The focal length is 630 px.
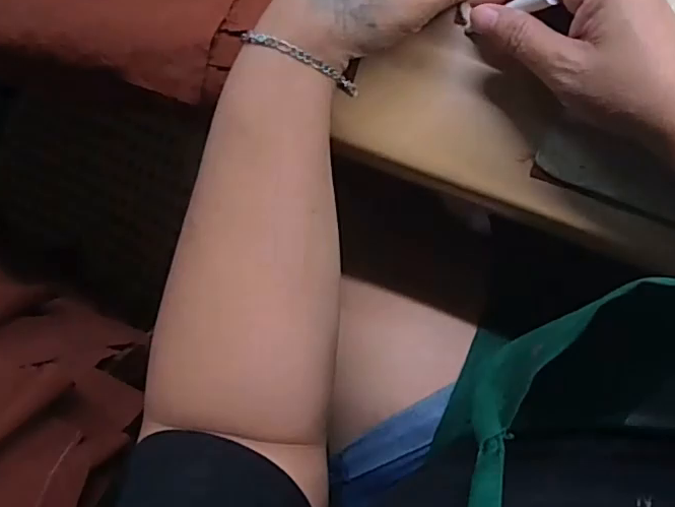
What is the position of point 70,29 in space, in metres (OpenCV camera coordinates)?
(-0.159, -0.124, 0.322)

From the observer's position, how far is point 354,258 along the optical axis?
170.3 cm

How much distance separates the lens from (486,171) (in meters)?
0.28

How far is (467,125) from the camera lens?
285 millimetres

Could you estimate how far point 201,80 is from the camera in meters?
0.31

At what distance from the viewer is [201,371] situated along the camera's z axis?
0.26 metres

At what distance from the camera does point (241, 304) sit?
258mm

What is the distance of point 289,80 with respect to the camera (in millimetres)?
248

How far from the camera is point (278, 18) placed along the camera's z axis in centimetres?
25.0

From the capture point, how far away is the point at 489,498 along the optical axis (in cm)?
17.8
